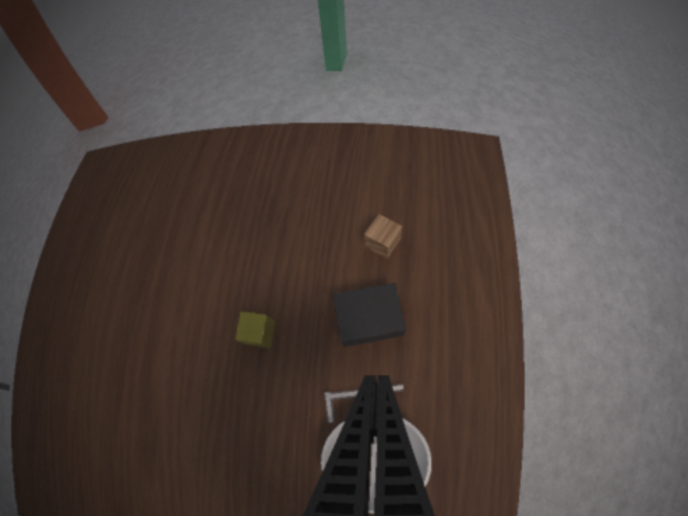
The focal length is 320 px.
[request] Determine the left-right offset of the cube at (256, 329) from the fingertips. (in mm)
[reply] left 128 millimeters
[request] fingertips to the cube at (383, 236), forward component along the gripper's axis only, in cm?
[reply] 22.0 centimeters
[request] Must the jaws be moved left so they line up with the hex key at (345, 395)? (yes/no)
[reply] yes
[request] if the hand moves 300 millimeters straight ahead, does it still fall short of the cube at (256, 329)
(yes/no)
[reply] no
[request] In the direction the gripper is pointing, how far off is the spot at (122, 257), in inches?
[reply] 8.8 inches
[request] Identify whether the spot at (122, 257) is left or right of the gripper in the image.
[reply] left
